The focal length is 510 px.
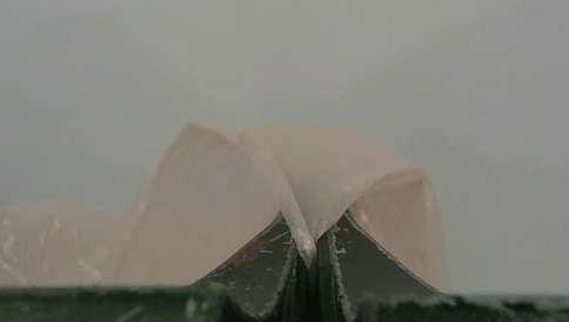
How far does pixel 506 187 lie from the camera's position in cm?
53.2

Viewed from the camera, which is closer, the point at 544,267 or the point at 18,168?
the point at 544,267

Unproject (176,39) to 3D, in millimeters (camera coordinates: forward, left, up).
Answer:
(540, 113, 129)

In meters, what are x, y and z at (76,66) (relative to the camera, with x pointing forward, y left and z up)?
(0.588, 0.234, 0.108)

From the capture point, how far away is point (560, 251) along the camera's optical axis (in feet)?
1.818

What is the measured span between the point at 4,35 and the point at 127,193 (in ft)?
0.756

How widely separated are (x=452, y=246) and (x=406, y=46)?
0.814ft

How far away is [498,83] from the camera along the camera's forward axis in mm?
478

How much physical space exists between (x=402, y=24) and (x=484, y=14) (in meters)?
0.077

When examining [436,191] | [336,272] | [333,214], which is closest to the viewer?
[336,272]

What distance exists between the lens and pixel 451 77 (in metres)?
0.487

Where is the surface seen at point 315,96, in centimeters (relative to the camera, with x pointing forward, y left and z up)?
(53.3, -3.4, 6.8)

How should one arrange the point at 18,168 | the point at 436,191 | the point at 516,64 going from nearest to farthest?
the point at 516,64 < the point at 436,191 < the point at 18,168

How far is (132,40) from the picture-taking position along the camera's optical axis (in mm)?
554

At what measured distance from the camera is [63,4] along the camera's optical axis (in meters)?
0.553

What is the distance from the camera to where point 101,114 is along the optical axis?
612 mm

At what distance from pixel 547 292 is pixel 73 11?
0.626 meters

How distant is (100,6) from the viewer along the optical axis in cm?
54.3

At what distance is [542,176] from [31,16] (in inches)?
22.93

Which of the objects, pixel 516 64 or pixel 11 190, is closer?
pixel 516 64

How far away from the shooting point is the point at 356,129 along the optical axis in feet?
1.776

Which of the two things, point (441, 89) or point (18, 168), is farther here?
point (18, 168)

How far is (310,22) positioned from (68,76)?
29.5 cm
